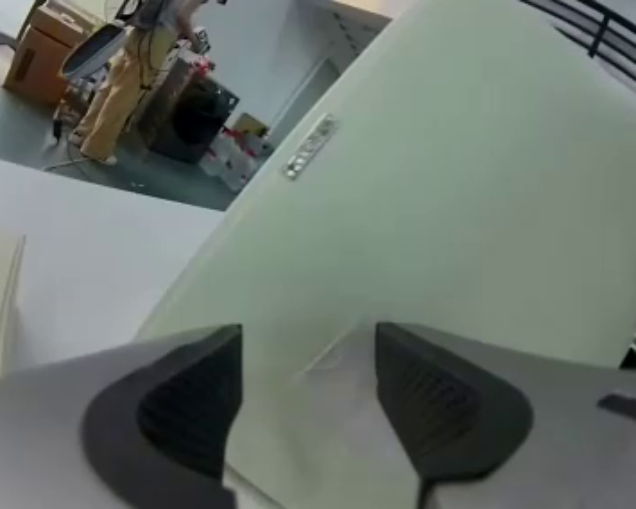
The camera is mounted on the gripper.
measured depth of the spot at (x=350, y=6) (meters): 1.987
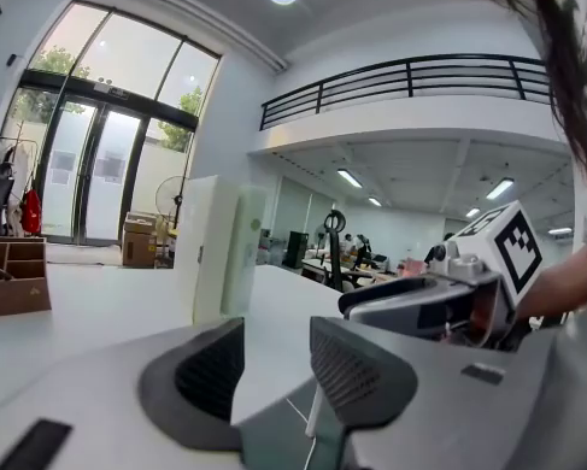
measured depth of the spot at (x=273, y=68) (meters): 3.439
